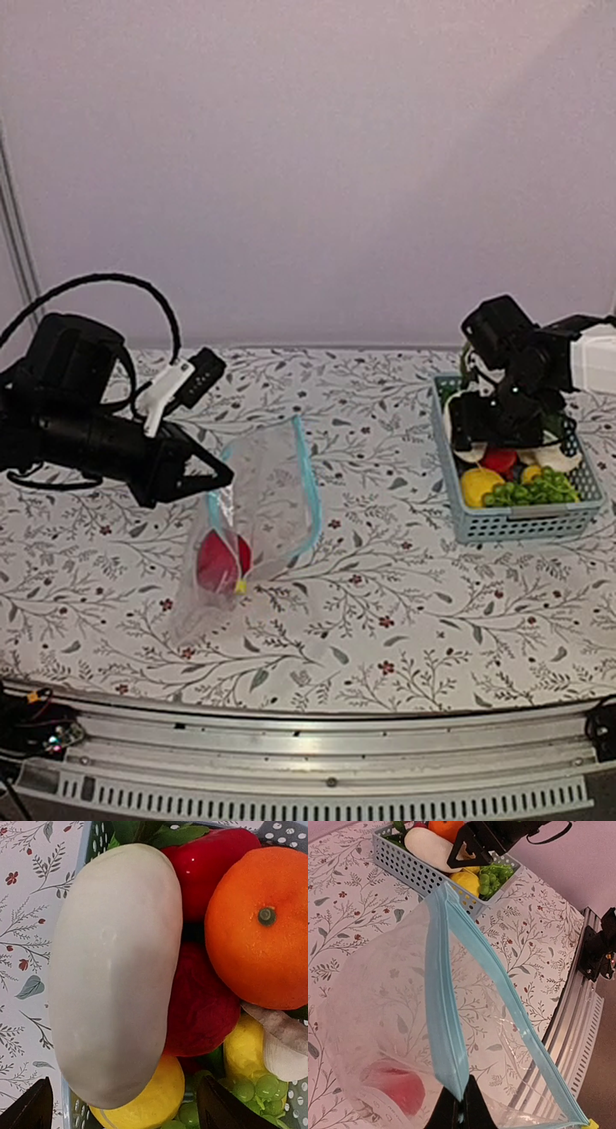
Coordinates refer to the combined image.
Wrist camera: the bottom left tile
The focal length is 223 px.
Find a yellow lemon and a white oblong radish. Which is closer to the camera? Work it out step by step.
Yellow lemon: pixel (146, 1101), depth ≈ 12.2 cm
White oblong radish: pixel (114, 971), depth ≈ 7.6 cm
Compare the depths: 7.6 < 12.2
Answer: white oblong radish
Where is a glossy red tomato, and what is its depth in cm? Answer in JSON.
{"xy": [209, 860], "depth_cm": 10.0}
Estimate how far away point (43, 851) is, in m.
0.210
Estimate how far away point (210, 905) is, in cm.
8.9
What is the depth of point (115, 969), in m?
0.076
